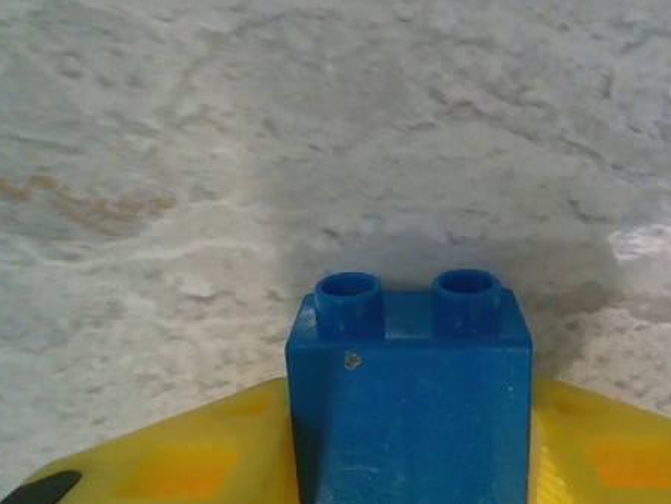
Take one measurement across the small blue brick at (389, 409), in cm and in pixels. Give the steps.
True span ≈ 3.2 cm
Edge pixels: (291, 409), (530, 409)
Span in pixels = 530 - 291 = 239 px
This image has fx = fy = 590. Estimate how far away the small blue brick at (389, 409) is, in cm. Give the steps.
Depth = focal length * true span / span in pixels = 590 * 3.2 / 239 = 7.9 cm
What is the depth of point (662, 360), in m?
0.092
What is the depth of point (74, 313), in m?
0.094
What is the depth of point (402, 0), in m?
0.080
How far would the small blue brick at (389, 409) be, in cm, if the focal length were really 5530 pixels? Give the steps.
Depth = focal length * true span / span in pixels = 5530 * 3.2 / 239 = 74.0 cm
